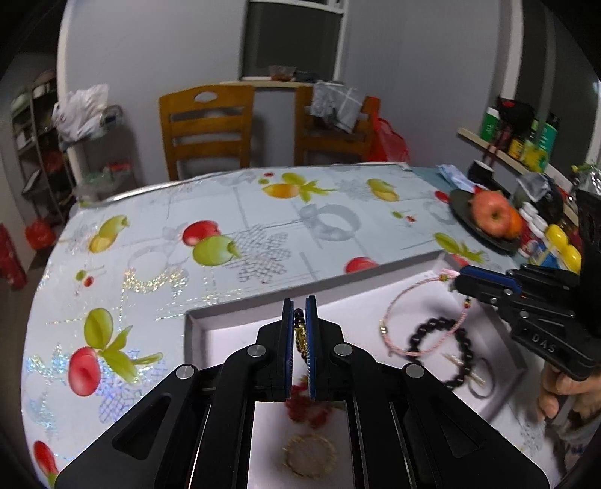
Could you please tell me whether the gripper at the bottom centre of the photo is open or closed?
Almost closed
Estimate the depth separation of the point at column 312, row 277 relative to the spot @ column 384, row 328. In inches, please. A rough figure will do. Just the number.
2
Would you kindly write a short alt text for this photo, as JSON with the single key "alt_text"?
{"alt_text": "Black grippers over a shallow tray of bracelets on a table with a fruit-patterned cloth"}
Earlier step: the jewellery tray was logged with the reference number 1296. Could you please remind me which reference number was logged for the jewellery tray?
The jewellery tray was logged with the reference number 1296.
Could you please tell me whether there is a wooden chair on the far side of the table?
Yes, there is.
